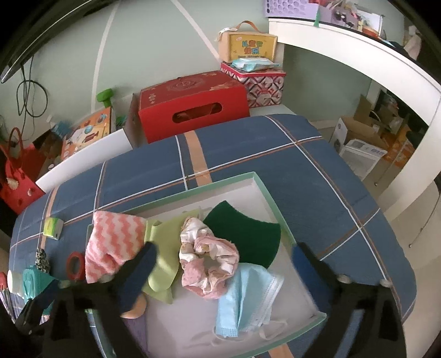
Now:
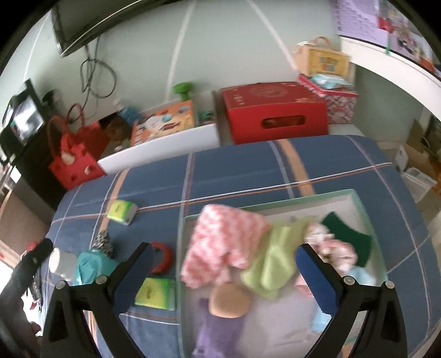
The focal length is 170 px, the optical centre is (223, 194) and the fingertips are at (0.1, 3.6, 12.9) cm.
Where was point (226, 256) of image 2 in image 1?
[110, 259]
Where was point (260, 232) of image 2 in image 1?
[135, 233]
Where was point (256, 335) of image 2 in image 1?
[163, 337]
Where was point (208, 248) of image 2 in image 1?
[91, 253]
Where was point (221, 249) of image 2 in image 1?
[98, 253]
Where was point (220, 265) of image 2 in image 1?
[112, 268]
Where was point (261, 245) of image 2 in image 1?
[141, 246]
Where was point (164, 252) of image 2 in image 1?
[81, 260]
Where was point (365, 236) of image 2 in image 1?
[270, 224]
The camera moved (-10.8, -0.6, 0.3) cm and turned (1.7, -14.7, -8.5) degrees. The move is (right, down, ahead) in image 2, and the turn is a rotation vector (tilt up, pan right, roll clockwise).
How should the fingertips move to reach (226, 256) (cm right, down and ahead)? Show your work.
Match in image 1: (110, 259)
Lens distortion: too large to triangulate
Depth ≈ 19.4 cm
Right of the camera ≈ 0.4 cm
Down from the camera ≈ 7.5 cm
From the fingertips = (right, down, depth) - fingertips = (0.4, 7.5, 19.4) - (0.1, 3.6, 12.9) = (0.3, 3.9, 6.5) cm
Would closing now pinch that exact spot? no
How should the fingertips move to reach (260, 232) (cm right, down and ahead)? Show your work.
Match in image 1: (135, 233)
Lens distortion: too large to triangulate
Depth ≈ 19.7 cm
Right of the camera ≈ 4.4 cm
Down from the camera ≈ 4.6 cm
From the fingertips = (right, down, depth) - fingertips = (4.4, 4.6, 19.7) - (0.1, 3.6, 12.9) = (4.3, 1.0, 6.8) cm
Would closing now pinch that exact spot? no
